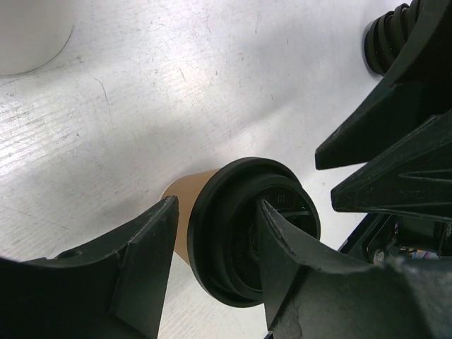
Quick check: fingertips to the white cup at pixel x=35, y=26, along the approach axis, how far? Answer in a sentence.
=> In the pointing direction, the distance still to close between the jaws and the white cup at pixel x=35, y=26 is 98 millimetres.
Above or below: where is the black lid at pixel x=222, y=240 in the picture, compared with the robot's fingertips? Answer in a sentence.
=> In the picture, the black lid at pixel x=222, y=240 is below the robot's fingertips.
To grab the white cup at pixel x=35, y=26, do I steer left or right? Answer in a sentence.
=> Compared with the jaws, the white cup at pixel x=35, y=26 is off to the left.
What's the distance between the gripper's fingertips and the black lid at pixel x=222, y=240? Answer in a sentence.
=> The black lid at pixel x=222, y=240 is located 20 millimetres from the end effector's fingertips.
